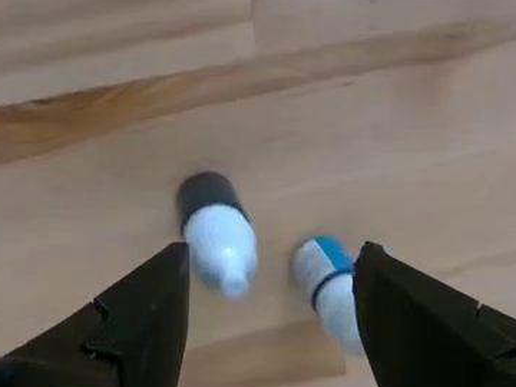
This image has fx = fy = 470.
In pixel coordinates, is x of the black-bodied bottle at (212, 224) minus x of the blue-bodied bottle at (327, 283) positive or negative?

Negative.

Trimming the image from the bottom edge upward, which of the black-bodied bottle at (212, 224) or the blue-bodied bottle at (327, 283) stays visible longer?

The black-bodied bottle.

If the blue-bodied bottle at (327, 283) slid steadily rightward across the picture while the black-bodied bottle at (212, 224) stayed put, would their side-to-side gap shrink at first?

No.

